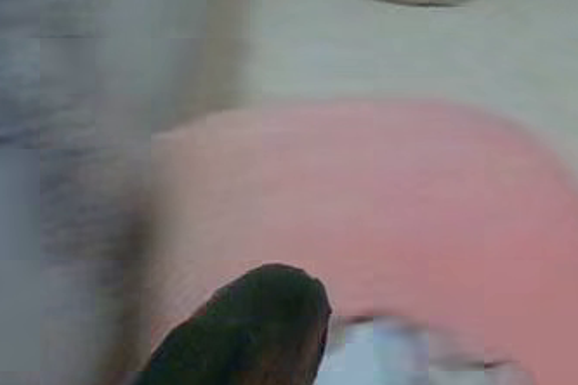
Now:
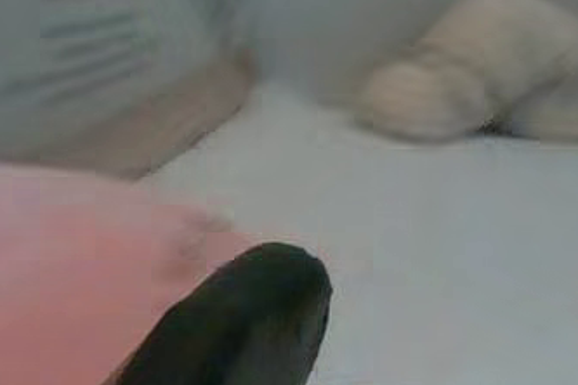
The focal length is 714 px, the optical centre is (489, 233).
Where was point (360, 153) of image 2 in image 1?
[408, 29]
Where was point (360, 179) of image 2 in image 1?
[436, 57]
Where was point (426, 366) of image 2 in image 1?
out of view
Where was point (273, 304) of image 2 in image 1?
on the gripper
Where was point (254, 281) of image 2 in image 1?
on the gripper
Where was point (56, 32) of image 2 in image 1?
out of view
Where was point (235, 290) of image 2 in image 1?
on the gripper
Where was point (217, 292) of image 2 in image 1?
on the gripper
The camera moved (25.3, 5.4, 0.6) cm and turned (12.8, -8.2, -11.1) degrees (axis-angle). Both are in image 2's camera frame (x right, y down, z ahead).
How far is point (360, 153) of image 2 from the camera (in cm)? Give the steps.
In image 1: (408, 29)
Lens distortion: small
Without the rotation = (408, 29) rotated by (-12.8, 8.2, 11.1) degrees = (535, 192)
Shift in x = 535 − 360 = 175 px
Pixels from centre = 535 − 489 = 46 px
Depth = (focal length × move right − pixels from centre × move ahead) ÷ shift = (714 × 25.3 − 46 × 0.6) ÷ 175 = (18064.2 − 27.6) ÷ 175 = 18036.6 ÷ 175 = 103.1 cm
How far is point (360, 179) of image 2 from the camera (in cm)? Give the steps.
In image 1: (436, 57)
Lens distortion: small
Without the rotation = (436, 57) rotated by (-12.8, 8.2, 11.1) degrees = (557, 222)
Shift in x = 557 − 360 = 197 px
Pixels from centre = 557 − 489 = 68 px
Depth = (focal length × move right − pixels from centre × move ahead) ÷ shift = (714 × 25.3 − 68 × 0.6) ÷ 197 = (18064.2 − 40.8) ÷ 197 = 18023.4 ÷ 197 = 91.5 cm
